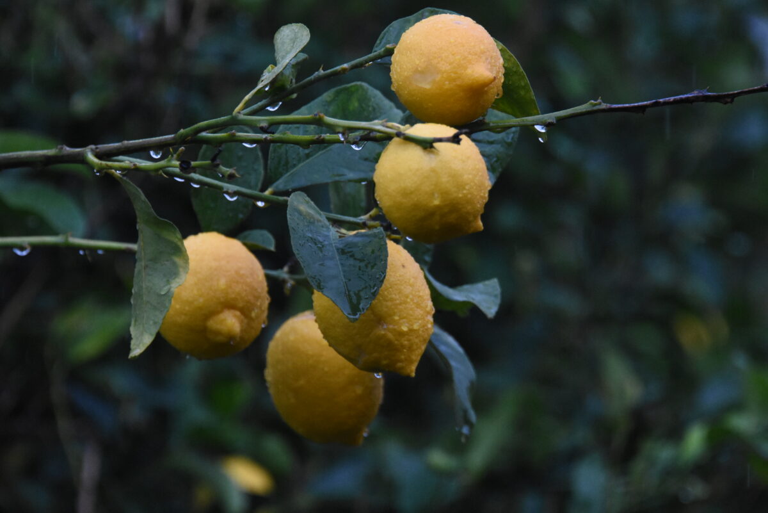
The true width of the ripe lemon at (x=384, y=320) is 0.07 m.
